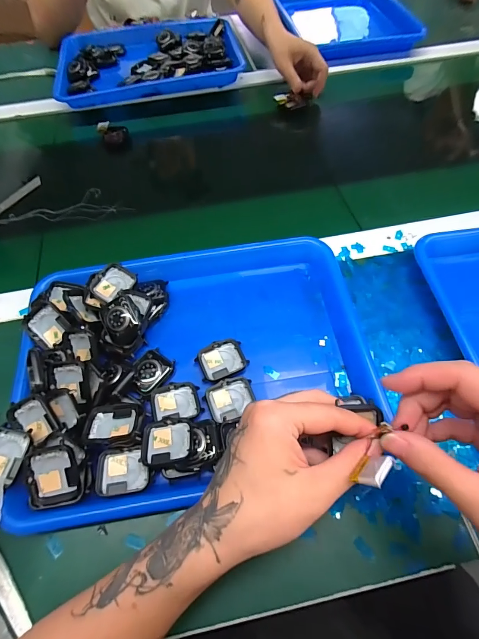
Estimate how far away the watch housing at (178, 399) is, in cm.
31.8
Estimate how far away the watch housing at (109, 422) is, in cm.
29.0
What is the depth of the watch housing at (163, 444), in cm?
28.3
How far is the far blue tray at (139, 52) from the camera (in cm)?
63.8
